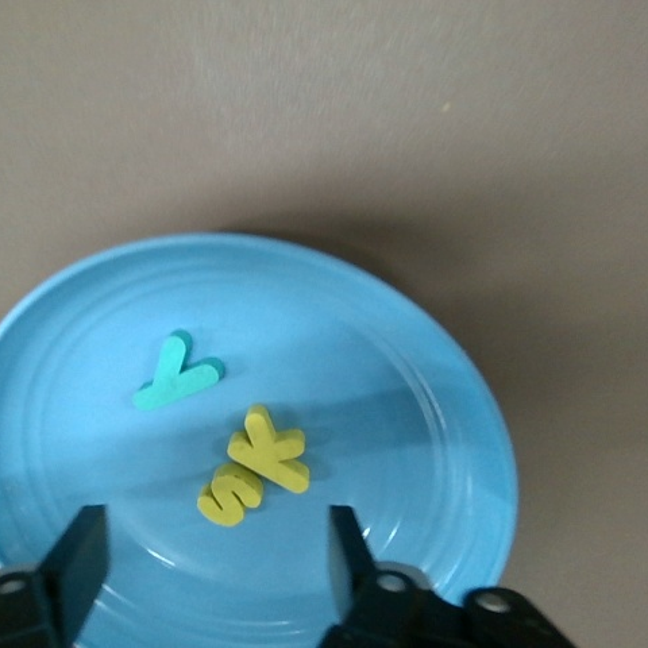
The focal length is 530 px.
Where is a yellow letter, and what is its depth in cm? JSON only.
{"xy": [235, 489], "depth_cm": 19.8}
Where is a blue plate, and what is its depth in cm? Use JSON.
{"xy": [316, 340], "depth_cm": 17.9}
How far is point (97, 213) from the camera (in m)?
0.181
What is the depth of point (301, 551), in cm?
21.1
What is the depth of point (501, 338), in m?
0.178
